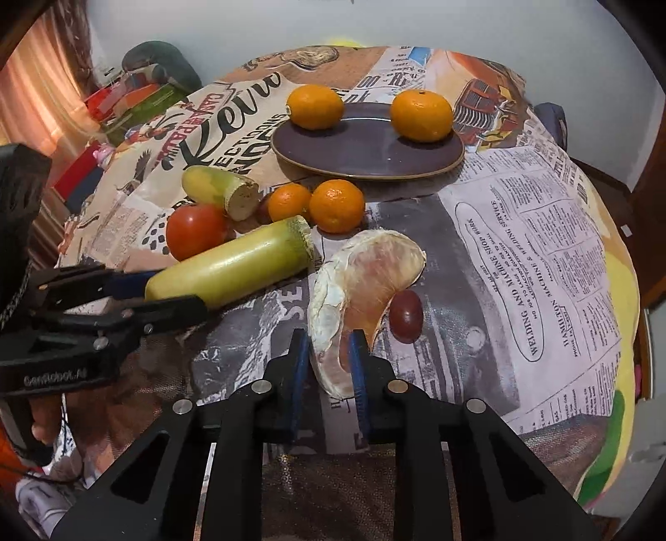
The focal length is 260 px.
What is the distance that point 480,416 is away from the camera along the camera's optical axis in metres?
0.057

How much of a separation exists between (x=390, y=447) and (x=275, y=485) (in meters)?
0.059

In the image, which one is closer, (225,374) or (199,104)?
(225,374)

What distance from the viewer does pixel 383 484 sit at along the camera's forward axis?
9.1cm

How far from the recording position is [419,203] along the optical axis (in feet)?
0.614

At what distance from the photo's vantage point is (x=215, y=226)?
16.6cm

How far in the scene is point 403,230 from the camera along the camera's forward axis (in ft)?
0.573

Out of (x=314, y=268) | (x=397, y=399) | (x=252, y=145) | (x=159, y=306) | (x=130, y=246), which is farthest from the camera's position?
(x=252, y=145)

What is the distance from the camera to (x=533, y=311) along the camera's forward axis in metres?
0.125

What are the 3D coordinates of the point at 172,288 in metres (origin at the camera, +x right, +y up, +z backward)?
(-0.094, -0.008, -0.138)

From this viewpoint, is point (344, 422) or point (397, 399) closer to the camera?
point (397, 399)

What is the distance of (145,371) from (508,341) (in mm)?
223

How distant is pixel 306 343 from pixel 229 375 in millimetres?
54

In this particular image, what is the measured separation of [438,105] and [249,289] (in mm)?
238

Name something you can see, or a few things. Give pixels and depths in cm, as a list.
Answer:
- red grape [406,317]: 13.2 cm
- tablecloth [540,250]: 14.6 cm
- peeled pomelo segment [362,286]: 12.5 cm

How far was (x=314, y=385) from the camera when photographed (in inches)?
4.93

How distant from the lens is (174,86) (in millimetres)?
1023

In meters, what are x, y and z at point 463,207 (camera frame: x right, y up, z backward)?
(0.110, 0.055, -0.180)
